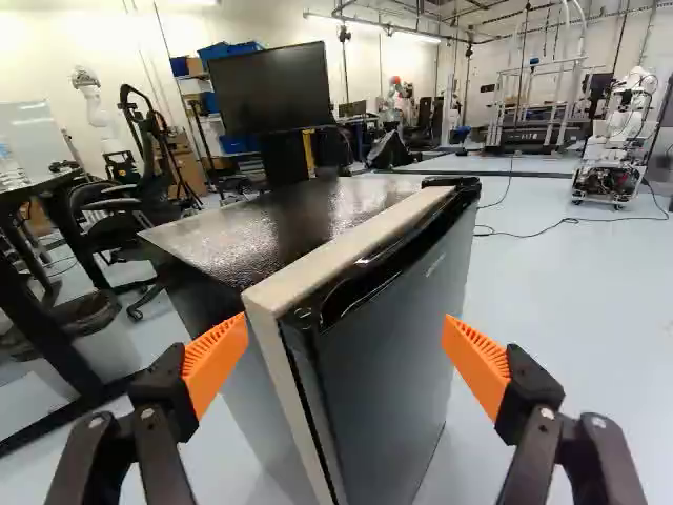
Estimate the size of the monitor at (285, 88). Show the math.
True size ≈ 156.0 cm
Opposite edges: (218, 99), (327, 82)
Size in pixels = √((327 − 218)² + (99 − 82)²) = 110 px
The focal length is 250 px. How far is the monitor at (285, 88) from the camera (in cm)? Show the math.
Depth = focal length × true size ÷ size in pixels = 250 × 156.0 ÷ 110 = 354.5 cm
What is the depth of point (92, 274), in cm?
166.7
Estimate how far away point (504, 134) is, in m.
5.237
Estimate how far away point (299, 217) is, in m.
0.397
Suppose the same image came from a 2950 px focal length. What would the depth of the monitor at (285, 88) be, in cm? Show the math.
Depth = focal length × true size ÷ size in pixels = 2950 × 156.0 ÷ 110 = 4183.6 cm
